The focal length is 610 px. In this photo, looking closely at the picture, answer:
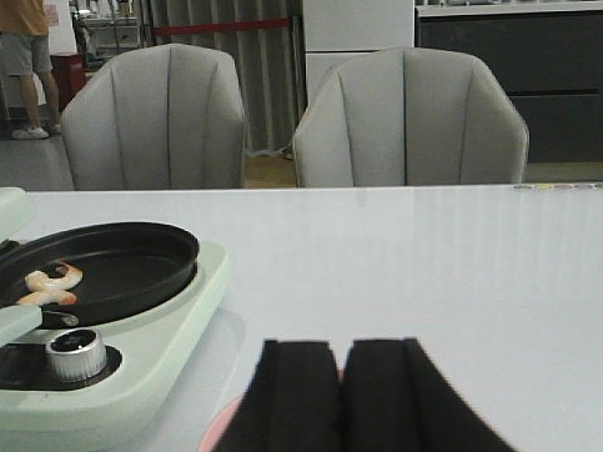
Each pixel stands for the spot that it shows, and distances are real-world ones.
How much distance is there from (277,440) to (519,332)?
0.476 metres

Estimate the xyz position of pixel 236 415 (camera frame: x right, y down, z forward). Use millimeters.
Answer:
(-9, 27, 90)

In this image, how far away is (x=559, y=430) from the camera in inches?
15.79

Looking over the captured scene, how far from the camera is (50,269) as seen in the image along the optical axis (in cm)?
55.0

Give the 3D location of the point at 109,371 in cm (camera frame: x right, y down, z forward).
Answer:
(-11.8, 9.0, 38.9)

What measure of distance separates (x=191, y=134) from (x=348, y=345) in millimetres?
1212

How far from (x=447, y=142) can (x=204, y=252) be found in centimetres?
85.6

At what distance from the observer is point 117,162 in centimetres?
166.8

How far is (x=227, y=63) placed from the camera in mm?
1606

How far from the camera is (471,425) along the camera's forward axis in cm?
8.4

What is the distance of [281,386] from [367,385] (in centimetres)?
1.4

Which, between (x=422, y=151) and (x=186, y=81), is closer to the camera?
(x=422, y=151)

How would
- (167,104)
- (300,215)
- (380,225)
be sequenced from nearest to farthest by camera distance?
(380,225), (300,215), (167,104)

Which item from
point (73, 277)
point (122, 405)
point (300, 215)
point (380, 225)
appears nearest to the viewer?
point (122, 405)

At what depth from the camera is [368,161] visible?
52.14 inches

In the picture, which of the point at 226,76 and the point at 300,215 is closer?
the point at 300,215

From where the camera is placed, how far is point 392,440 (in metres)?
0.085

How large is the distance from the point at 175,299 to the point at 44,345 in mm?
93

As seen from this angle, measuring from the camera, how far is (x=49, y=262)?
55.7 centimetres

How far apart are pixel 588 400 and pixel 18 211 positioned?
1.640ft

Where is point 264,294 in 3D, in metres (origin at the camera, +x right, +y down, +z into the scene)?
(-0.037, 0.067, 0.611)

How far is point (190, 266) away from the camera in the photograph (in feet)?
1.615
